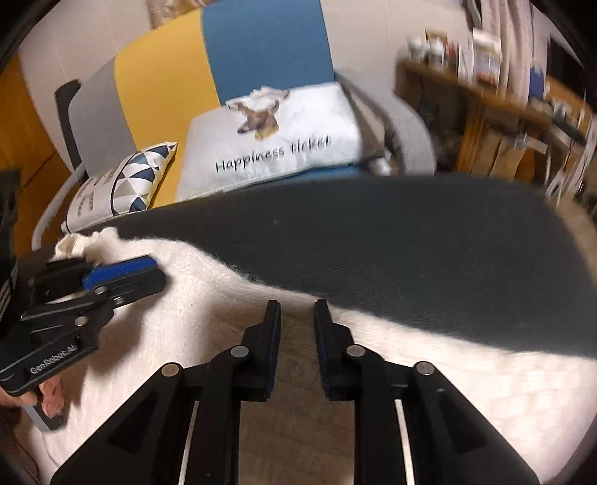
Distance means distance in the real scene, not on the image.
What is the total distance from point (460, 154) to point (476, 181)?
656mm

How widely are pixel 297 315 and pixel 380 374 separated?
72 millimetres

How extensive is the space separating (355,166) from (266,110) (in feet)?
0.90

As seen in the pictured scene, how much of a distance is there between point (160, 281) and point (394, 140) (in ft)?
1.34

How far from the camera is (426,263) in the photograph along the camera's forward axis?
6.13 inches

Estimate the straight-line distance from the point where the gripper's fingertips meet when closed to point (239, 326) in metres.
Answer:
0.04

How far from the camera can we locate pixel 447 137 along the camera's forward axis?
2.469ft

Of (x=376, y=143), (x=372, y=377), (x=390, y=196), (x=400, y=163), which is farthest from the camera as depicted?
(x=376, y=143)

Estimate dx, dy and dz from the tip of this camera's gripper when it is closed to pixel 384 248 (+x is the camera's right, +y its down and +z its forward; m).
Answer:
(0.069, -0.036, 0.039)

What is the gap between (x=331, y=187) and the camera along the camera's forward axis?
8.81 inches

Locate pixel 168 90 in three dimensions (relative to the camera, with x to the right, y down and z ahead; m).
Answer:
(-0.437, -0.544, 0.565)

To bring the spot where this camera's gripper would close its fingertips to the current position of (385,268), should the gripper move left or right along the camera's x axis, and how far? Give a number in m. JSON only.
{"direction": "right", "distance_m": 0.065}

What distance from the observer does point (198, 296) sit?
141 mm

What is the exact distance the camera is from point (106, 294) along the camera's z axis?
8.5 centimetres

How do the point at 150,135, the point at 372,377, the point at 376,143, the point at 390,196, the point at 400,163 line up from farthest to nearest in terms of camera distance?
the point at 150,135 > the point at 376,143 > the point at 400,163 > the point at 390,196 > the point at 372,377

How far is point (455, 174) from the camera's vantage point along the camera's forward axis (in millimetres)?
217

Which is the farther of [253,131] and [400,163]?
[253,131]

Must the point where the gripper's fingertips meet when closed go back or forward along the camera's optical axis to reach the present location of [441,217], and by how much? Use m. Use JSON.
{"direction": "forward", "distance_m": 0.053}

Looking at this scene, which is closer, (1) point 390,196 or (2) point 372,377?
(2) point 372,377

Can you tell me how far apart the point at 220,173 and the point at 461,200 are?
51.2 centimetres

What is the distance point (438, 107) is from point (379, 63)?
1.125 feet

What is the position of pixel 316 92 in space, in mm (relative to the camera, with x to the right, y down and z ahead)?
(65, -450, 551)

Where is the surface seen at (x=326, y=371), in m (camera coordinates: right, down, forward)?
(0.011, 0.044, 0.072)

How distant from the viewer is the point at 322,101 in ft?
1.73

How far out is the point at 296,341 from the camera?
120mm

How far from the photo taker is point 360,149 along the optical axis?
514 mm

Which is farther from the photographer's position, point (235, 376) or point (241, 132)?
point (241, 132)
